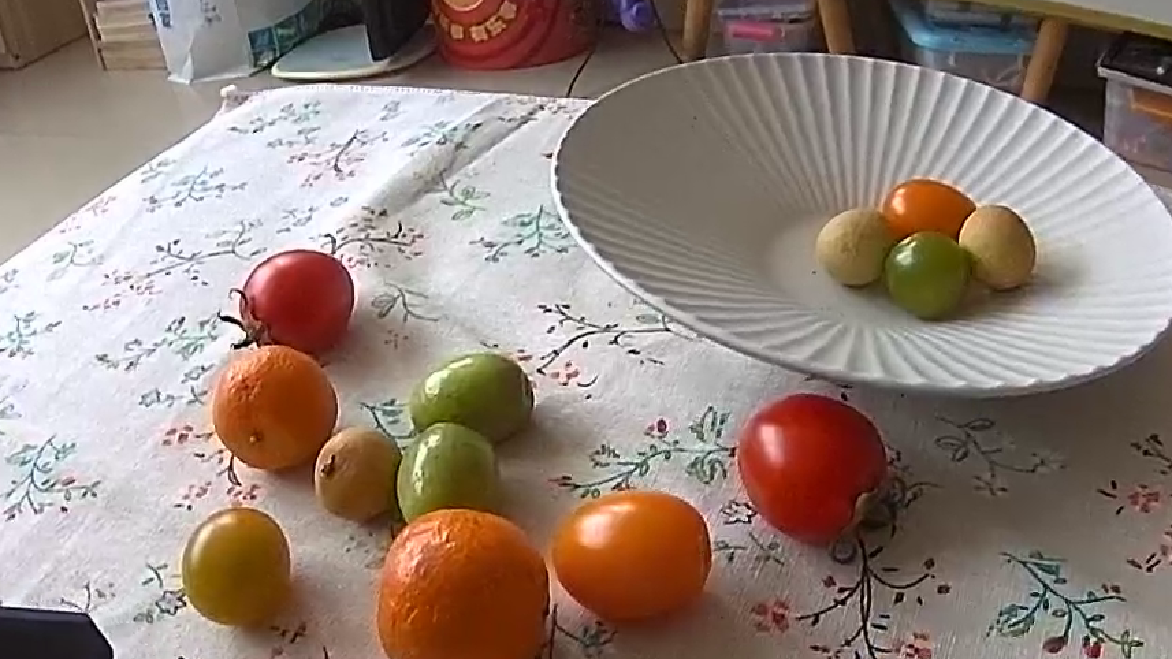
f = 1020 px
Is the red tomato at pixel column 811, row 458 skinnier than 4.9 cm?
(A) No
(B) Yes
B
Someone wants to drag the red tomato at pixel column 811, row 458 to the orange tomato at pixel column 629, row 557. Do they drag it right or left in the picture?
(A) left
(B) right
A
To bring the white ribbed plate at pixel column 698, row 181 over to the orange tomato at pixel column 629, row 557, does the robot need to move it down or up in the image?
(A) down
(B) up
A
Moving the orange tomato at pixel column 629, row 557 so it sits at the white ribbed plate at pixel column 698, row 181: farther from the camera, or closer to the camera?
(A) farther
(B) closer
A
